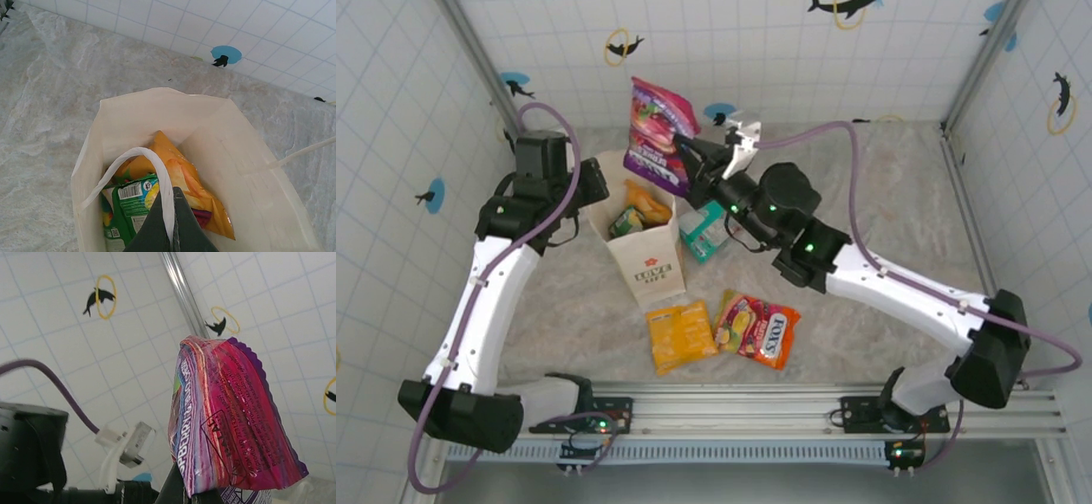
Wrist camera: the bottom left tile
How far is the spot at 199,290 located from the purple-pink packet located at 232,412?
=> approx 70.0 centimeters
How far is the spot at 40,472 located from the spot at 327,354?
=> approx 55.9 centimeters
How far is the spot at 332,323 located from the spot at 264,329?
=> approx 15.7 centimeters
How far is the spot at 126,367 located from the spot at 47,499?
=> approx 46.5 centimeters
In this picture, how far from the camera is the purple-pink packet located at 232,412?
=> It's 7.7 centimeters away.
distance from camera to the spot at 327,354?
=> The camera is 51.5 centimeters from the spot at 327,354.
